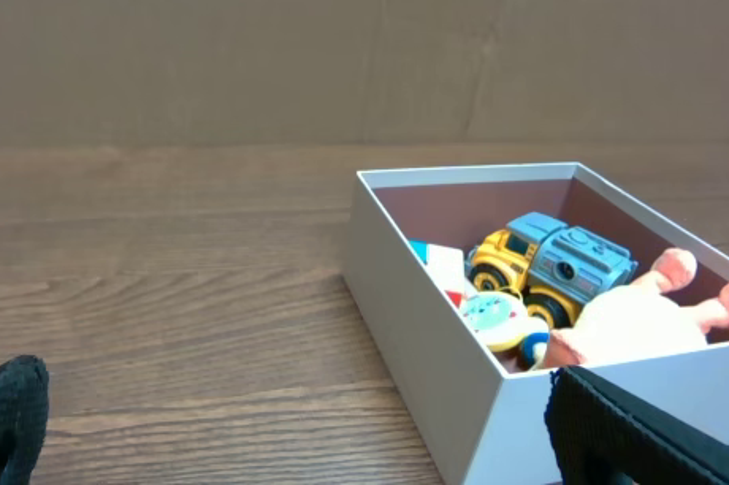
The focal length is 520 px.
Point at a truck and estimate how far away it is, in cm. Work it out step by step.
Location: (541, 257)
Endpoints: (528, 308), (570, 226)
Span in the image = √((570 - 528)² + (308 - 226)²) = 92 px
Physical span ≈ 6.3 cm
Depth = focal length · physical span / span in the image = 520 · 6.3 / 92 = 35.6 cm
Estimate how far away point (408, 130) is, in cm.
65.3
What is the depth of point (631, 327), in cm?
28.1
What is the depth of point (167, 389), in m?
0.30
